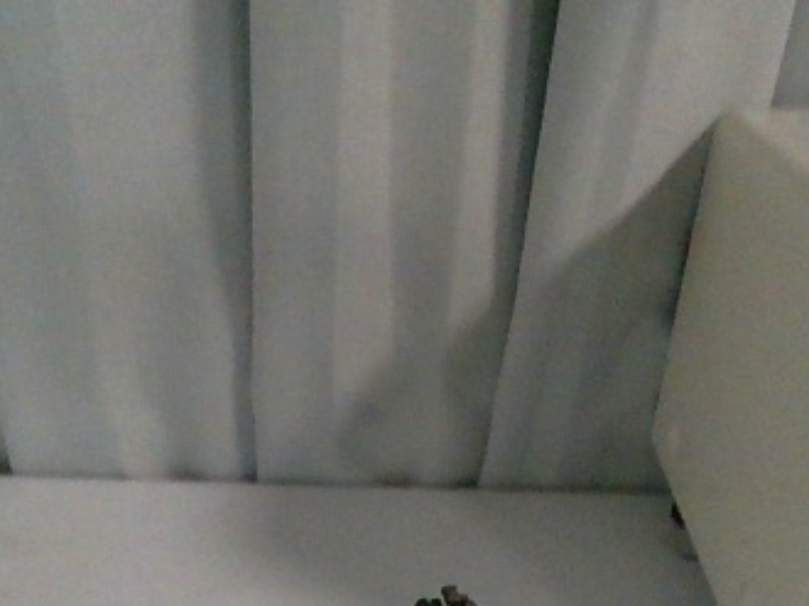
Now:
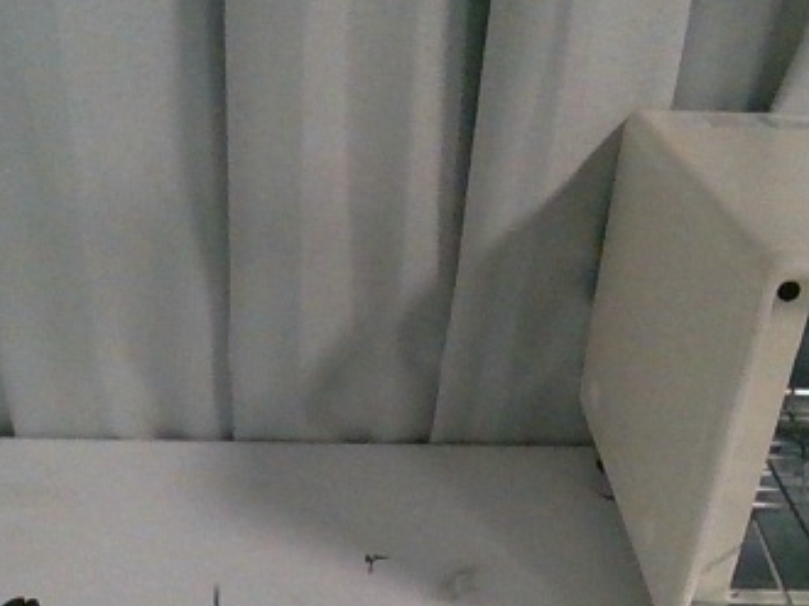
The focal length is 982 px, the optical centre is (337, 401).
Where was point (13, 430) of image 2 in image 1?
[10, 468]
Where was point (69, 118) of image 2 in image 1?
[70, 119]
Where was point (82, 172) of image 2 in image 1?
[84, 181]
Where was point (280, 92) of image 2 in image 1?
[313, 87]
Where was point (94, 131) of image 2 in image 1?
[98, 133]
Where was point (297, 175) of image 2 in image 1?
[332, 185]
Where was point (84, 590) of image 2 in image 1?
out of view
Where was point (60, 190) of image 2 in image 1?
[59, 201]
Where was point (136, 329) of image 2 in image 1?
[146, 359]
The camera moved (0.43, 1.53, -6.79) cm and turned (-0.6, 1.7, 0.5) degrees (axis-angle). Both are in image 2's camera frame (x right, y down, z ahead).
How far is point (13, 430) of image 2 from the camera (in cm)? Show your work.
Same point in image 1: (10, 468)
Lens distortion: small
With the camera's turn undone = (10, 468) rotated by (0.6, -1.7, -0.5) degrees = (-22, 461)
Shift in x = -22 - 13 = -35 px
Pixels from centre = -22 - 337 = -359 px
Depth = (focal length * move right - pixels from centre * move ahead) / shift = (982 * 0.43 - (-359) * (-6.79)) / (-35) = (422.26 - 2437.61) / (-35) = -2015.35 / (-35) = 57.6 cm
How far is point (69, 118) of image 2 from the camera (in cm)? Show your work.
Same point in image 1: (70, 119)
Lens distortion: small
With the camera's turn undone = (70, 119) rotated by (0.6, -1.7, -0.5) degrees = (35, 108)
Shift in x = 35 - 69 = -34 px
Pixels from centre = 35 - 337 = -302 px
Depth = (focal length * move right - pixels from centre * move ahead) / shift = (982 * 0.43 - (-302) * (-6.79)) / (-34) = (422.26 - 2050.58) / (-34) = -1628.32 / (-34) = 47.9 cm
